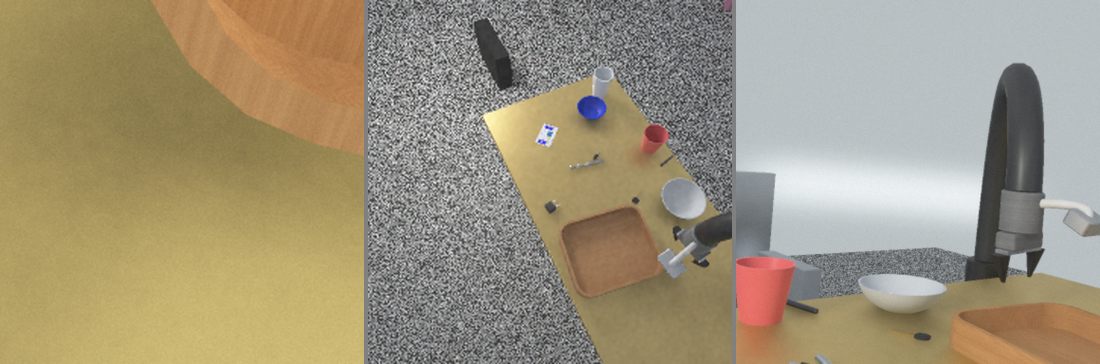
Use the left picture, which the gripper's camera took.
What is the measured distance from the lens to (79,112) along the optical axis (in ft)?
0.522

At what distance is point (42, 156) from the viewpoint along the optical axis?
163 millimetres

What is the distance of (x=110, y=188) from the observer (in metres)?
0.167

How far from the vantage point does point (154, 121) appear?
0.525ft

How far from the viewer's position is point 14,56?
154 millimetres

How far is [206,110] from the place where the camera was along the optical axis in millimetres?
159

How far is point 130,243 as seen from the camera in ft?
0.567
